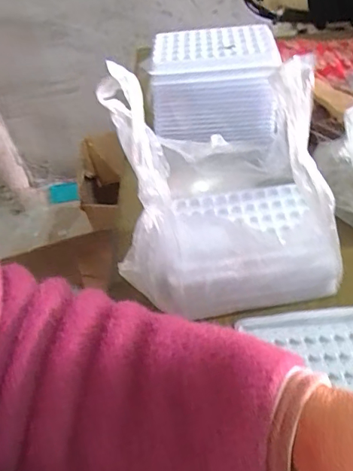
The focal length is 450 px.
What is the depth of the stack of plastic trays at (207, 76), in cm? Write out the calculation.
Opposite edges: (150, 62), (281, 62)
Physical size: about 14.0 cm
Size in pixels = 281 - 150 = 131 px
Depth = focal length * physical size / size in pixels = 450 * 14.0 / 131 = 48.1 cm
